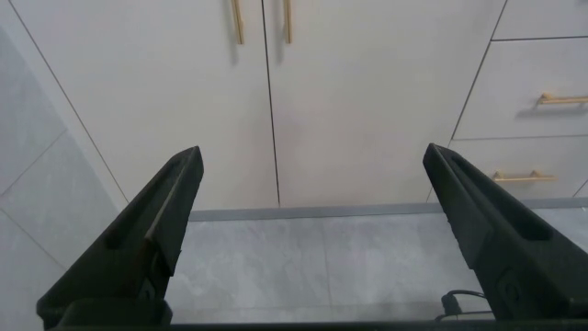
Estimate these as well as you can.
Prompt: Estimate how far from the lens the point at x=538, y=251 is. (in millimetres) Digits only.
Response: 74

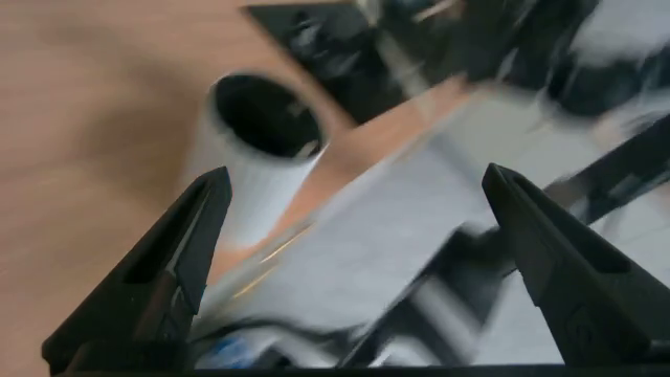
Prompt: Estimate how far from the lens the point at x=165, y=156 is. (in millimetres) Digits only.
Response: 526

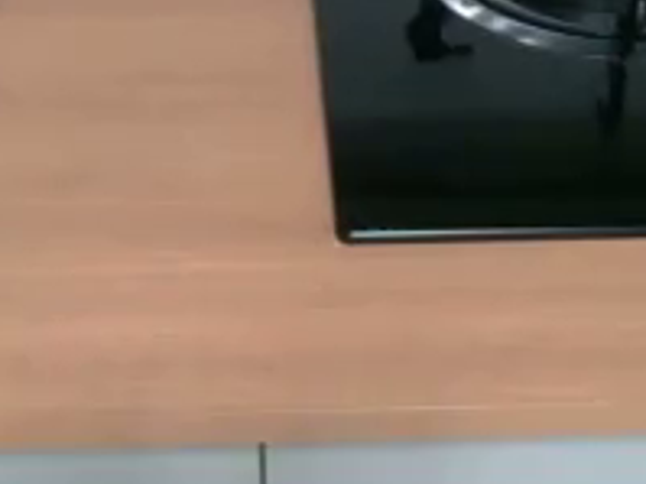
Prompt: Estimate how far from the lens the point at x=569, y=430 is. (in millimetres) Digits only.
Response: 441

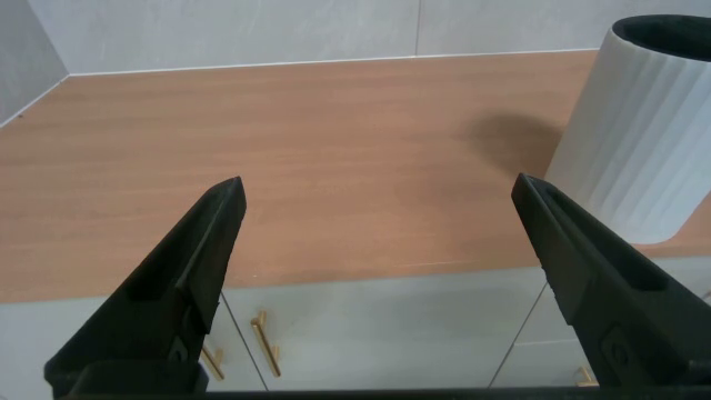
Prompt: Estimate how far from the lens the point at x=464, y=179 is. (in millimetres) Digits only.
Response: 505

